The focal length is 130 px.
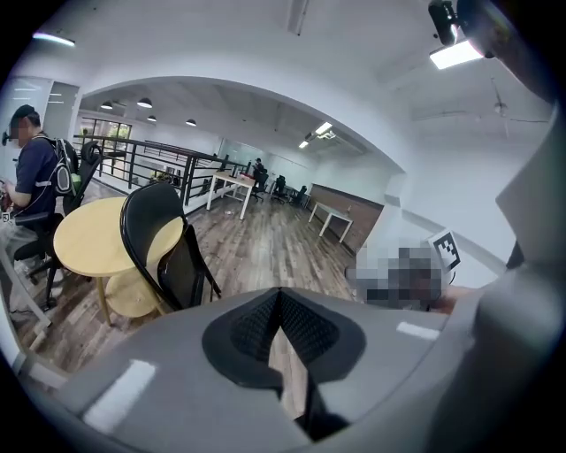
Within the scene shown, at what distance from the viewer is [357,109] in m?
1.498

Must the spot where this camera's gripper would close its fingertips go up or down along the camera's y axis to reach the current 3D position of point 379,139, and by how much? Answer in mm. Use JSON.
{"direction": "up", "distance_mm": 1394}

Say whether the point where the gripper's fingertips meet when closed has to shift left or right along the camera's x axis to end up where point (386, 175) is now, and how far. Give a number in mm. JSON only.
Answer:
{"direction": "right", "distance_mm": 2571}

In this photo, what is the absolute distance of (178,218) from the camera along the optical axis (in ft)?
1.909

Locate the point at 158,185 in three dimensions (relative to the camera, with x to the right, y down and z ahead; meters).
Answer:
(-0.493, -0.152, 0.429)

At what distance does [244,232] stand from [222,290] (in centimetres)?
124.9

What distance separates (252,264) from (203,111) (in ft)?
24.644

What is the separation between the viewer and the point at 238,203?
3.560 metres

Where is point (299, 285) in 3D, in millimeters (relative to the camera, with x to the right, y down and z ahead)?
(252, 770, 1521)

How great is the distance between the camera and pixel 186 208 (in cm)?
198.1

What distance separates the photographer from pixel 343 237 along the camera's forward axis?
142.18 inches

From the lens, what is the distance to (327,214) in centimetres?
496.7

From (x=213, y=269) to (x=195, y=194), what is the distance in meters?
1.946

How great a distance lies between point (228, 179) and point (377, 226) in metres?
3.139

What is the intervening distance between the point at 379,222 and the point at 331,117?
2220 millimetres

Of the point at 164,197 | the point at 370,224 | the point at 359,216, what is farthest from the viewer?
the point at 359,216

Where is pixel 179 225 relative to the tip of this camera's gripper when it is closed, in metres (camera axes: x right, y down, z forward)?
(-0.475, -0.039, 0.438)

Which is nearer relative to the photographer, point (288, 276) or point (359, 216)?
point (288, 276)

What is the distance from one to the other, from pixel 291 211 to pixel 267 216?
1.739m

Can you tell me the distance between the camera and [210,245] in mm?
1571

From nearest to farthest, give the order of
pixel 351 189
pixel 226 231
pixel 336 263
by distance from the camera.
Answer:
pixel 226 231 < pixel 336 263 < pixel 351 189

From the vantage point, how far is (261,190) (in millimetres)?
4535

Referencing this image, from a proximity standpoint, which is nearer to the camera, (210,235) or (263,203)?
(210,235)

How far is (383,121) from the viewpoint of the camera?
5.120ft

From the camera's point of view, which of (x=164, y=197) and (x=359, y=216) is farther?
(x=359, y=216)

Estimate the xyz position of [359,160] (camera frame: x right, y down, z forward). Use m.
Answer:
(2.615, -1.996, 3.697)

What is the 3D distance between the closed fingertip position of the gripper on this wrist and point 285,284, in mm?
1504
